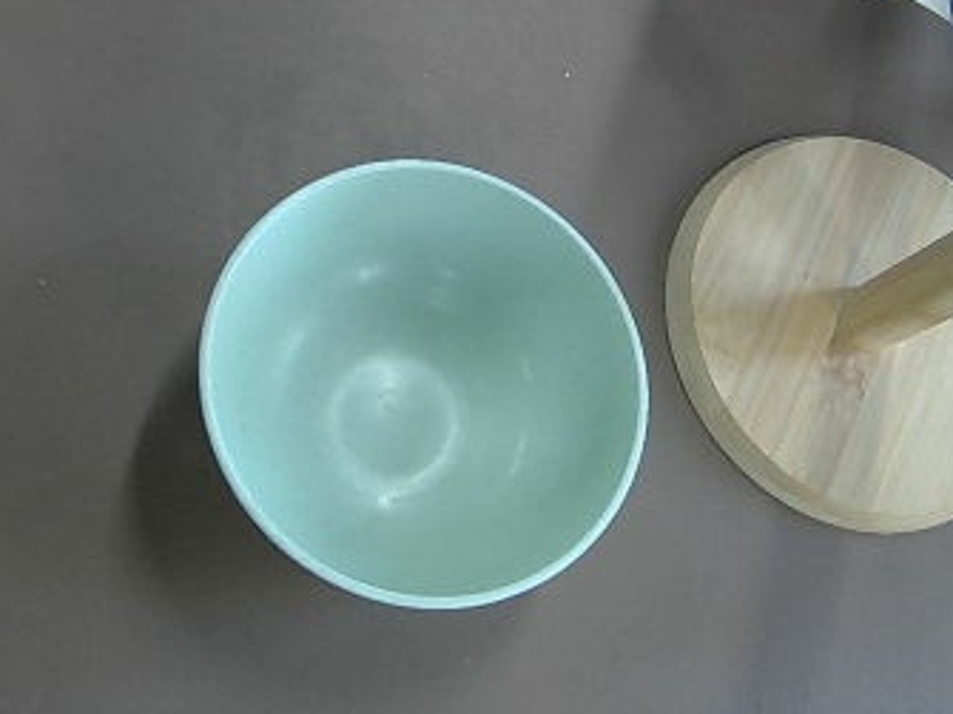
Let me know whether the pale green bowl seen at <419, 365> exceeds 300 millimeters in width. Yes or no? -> No
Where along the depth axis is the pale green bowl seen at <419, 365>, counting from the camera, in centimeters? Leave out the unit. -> 42.9
